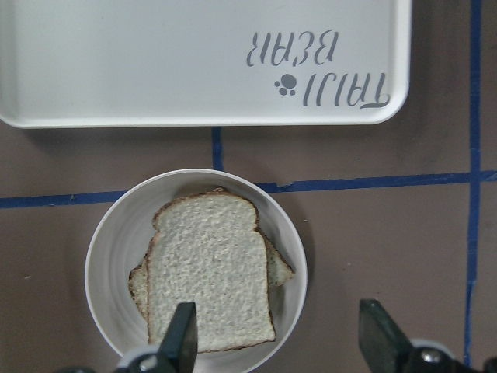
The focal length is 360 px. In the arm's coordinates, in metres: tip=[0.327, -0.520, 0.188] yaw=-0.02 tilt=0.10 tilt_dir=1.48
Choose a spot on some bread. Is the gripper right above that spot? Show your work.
Bread: pixel (206, 259)
Spot straight below the gripper: (263, 250)
Error right in the picture ≈ -0.050 m
Error up in the picture ≈ -0.007 m
Picture right, in the arm's axes = (cos(yaw), sin(yaw)) = (cos(-0.02), sin(-0.02)) = (1.000, -0.020)
Picture up, in the arm's axes = (-sin(yaw), cos(yaw)) = (0.020, 1.000)
Move = error right * picture right + error up * picture up = -0.050 * (1.000, -0.020) + (-0.007) * (0.020, 1.000) = (-0.050, -0.006) m
New position = tip + move = (0.327, -0.520) + (-0.050, -0.006) = (0.277, -0.526) m
Length of the move = sqrt((-0.050)^2 + (-0.006)^2) = 0.050 m
Lined up (within 0.02 m)? 0.050 >= 0.02, so no
